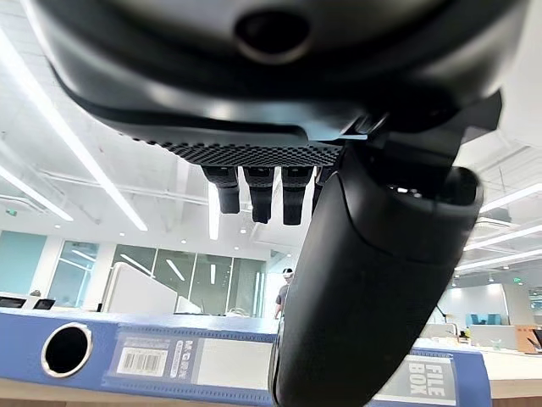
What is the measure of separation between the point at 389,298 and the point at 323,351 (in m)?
0.02

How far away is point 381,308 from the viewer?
0.06 m

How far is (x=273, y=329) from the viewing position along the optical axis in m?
0.18

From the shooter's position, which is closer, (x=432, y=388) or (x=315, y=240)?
(x=315, y=240)

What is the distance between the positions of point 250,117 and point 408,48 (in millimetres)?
33

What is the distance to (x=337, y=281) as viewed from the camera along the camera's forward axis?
2.49 inches

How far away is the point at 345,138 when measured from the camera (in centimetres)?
6.5

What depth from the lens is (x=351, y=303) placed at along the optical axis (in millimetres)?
64

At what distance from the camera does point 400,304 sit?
6.2 centimetres

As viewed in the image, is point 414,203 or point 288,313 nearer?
point 414,203

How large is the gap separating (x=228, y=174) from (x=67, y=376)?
0.16m

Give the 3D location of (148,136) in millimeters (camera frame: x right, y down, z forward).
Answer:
(-34, -19, 65)

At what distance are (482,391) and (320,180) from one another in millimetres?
168

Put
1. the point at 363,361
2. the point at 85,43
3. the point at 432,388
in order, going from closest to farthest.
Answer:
the point at 85,43
the point at 363,361
the point at 432,388

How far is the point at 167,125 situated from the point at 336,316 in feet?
0.21

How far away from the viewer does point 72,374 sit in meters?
0.15

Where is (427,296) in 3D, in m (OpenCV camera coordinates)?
(0.034, 0.020, 0.061)

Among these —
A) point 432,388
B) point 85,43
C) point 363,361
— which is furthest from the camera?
point 432,388

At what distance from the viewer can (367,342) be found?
6.6 cm

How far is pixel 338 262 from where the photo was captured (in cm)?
6.2

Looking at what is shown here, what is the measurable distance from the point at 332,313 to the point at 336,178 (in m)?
0.03

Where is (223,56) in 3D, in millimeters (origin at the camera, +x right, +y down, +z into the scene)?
(-11, -29, 48)

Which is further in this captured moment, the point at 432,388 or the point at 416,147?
the point at 432,388
